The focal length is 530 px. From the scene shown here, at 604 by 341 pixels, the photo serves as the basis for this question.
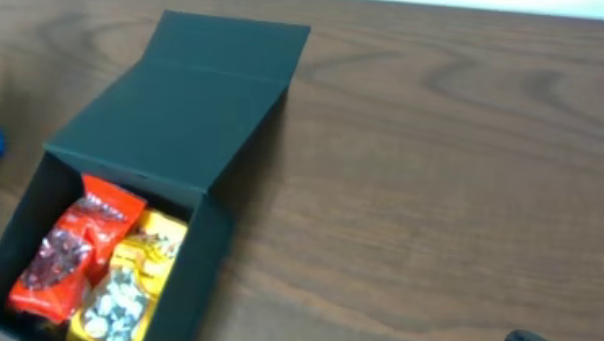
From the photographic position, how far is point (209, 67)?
0.612 m

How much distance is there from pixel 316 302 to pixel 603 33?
1.220ft

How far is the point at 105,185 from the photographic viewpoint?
51.6cm

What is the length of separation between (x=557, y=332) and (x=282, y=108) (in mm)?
325

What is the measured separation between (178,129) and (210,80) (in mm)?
92

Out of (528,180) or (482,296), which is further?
(528,180)

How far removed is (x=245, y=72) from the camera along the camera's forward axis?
60.0 cm

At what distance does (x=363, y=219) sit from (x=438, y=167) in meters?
0.085

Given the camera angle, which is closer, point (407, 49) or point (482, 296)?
point (482, 296)

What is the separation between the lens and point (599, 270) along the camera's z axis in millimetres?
454

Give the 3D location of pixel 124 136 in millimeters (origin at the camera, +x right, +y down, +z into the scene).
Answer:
(-181, -35, 522)

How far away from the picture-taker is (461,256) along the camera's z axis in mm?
479

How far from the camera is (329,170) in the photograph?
21.10 inches

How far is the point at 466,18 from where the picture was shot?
22.76 inches

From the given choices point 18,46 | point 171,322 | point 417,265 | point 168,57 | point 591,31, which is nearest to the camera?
point 171,322

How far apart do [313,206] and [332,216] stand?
0.022 m

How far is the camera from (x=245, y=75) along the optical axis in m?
0.593

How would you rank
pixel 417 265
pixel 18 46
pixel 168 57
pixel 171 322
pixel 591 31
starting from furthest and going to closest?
pixel 18 46 > pixel 168 57 > pixel 591 31 > pixel 417 265 > pixel 171 322

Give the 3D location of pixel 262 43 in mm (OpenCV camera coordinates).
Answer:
(-47, -148, 617)

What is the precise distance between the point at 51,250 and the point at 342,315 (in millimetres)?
284

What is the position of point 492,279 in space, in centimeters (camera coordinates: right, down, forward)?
(15.8, 9.2, 46.6)

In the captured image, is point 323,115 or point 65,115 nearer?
point 323,115

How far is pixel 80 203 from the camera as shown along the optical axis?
0.512 m
